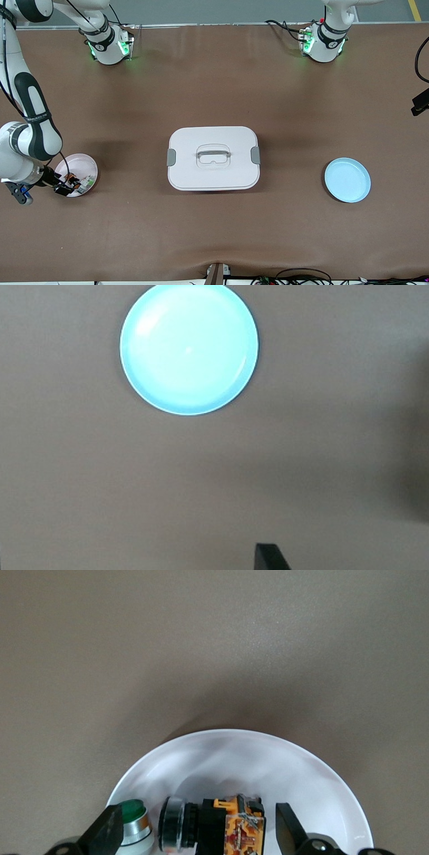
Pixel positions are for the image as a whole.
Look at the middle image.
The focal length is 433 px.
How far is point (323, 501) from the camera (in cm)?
61.3
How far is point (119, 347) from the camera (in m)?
0.609
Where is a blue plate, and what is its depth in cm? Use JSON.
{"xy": [187, 345], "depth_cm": 59.6}
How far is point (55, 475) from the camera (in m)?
0.638
